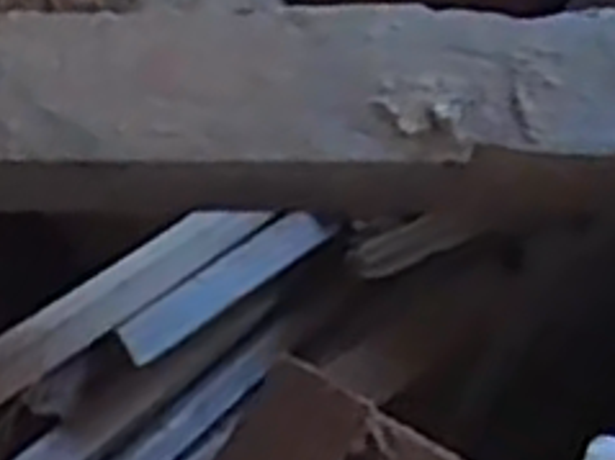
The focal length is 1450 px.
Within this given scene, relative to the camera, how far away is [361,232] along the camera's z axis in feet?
3.48

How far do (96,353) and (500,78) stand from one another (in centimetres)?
32.5

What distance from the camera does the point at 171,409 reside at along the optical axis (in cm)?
100.7

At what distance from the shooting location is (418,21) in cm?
86.9

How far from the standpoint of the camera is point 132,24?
0.86m

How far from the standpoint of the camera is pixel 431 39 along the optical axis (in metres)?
0.86

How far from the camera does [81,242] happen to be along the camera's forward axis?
1043 millimetres

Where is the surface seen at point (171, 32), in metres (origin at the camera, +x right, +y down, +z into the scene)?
(-0.082, -0.119, 0.864)

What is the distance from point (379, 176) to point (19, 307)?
1.124 ft

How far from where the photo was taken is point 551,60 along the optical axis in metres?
0.86

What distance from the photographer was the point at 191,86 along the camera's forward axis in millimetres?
848

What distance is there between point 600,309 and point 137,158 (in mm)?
554

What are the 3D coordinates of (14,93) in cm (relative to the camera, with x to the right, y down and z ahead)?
(-17.2, -8.0, 84.3)

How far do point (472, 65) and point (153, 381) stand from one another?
310 mm

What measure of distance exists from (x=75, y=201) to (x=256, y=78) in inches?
5.26

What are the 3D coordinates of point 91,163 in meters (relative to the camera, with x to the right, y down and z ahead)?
(-0.124, -0.038, 0.829)

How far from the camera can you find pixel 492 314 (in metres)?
1.22

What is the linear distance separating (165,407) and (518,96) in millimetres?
335
